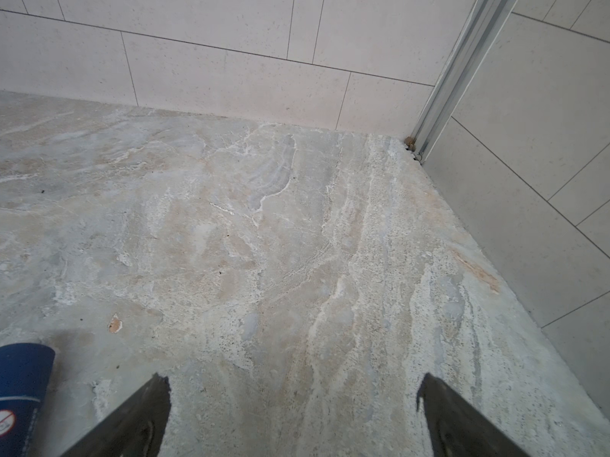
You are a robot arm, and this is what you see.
1. Need the farther of the blue glue stick seen at (x=7, y=399) and the surface at (x=81, y=374) from the camera.
A) the blue glue stick seen at (x=7, y=399)
B) the surface at (x=81, y=374)
B
2. Need the farther of the surface at (x=385, y=250) and the surface at (x=422, y=305) from the camera.
A) the surface at (x=422, y=305)
B) the surface at (x=385, y=250)
B
3. Need the farther of the surface at (x=45, y=30) and the surface at (x=153, y=192) from the camera.
A) the surface at (x=45, y=30)
B) the surface at (x=153, y=192)
A
4. Need the farther of the surface at (x=22, y=216) and the surface at (x=588, y=300) from the camera.
A) the surface at (x=588, y=300)
B) the surface at (x=22, y=216)
A
5. Find the real distance, not the image one, between the blue glue stick seen at (x=7, y=399) and the surface at (x=81, y=374).
A) 1.2 inches
B) 2.2 inches
A
